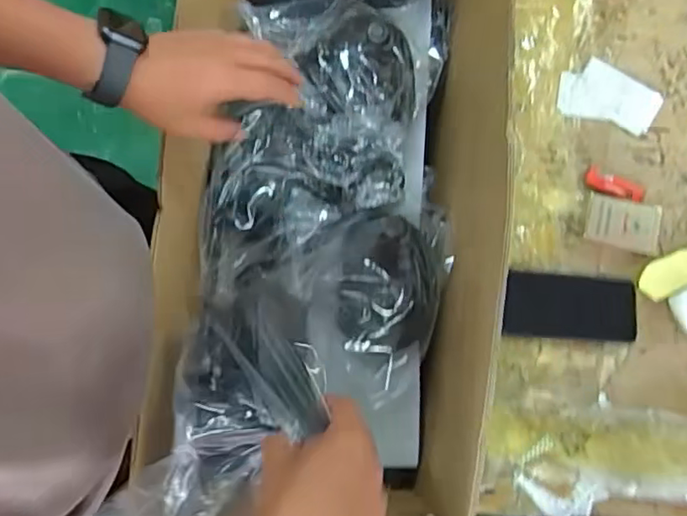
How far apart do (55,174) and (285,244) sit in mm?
386

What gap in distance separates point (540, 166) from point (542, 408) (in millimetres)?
291

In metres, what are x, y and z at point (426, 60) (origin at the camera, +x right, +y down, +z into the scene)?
(0.118, -0.282, 0.846)

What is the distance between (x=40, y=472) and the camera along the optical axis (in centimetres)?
32.4

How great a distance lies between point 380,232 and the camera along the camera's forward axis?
745 mm

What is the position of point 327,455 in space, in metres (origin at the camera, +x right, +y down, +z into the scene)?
(-0.011, 0.139, 0.416)

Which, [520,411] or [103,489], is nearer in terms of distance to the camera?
[103,489]

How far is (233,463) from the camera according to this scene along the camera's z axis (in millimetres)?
491

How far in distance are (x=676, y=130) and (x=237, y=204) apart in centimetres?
54.7

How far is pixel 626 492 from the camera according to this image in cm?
64.5

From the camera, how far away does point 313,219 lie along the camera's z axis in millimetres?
702

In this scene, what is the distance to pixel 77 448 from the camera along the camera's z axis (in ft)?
1.176

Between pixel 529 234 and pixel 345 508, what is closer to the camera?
pixel 345 508

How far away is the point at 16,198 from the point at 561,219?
0.605 m

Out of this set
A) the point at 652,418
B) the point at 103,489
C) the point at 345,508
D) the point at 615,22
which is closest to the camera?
the point at 345,508

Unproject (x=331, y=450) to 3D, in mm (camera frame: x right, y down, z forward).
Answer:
(-9, 137, 422)

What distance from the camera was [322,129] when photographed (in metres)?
0.711

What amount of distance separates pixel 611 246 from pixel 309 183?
14.66 inches

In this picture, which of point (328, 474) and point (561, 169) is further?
point (561, 169)

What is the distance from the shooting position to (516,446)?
683 mm

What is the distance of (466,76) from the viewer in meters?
0.803

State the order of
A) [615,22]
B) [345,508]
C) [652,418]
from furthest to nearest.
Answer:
[615,22] → [652,418] → [345,508]

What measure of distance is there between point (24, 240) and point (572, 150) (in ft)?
2.094
